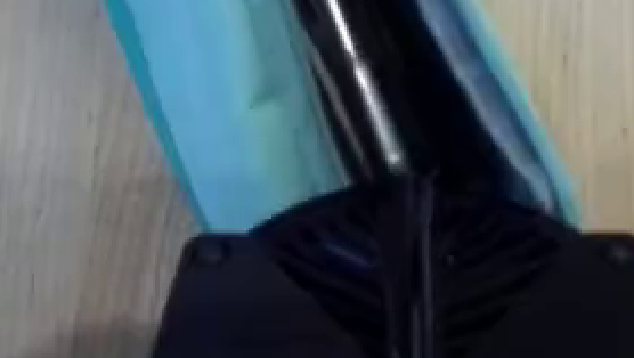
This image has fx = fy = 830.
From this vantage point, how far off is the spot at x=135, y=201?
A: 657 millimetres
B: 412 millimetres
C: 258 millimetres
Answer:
C
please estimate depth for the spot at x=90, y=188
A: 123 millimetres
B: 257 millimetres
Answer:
B
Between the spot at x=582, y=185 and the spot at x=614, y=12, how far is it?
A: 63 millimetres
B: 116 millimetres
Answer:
A
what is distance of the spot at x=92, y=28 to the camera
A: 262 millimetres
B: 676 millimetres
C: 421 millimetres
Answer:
A
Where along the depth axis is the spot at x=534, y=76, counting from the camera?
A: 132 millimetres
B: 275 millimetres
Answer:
B
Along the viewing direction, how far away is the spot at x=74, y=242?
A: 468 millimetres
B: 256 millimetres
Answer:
B
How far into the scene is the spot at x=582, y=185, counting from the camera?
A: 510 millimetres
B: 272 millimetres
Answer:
B
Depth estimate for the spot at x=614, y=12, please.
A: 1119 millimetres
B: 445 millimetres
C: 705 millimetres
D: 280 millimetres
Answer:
D
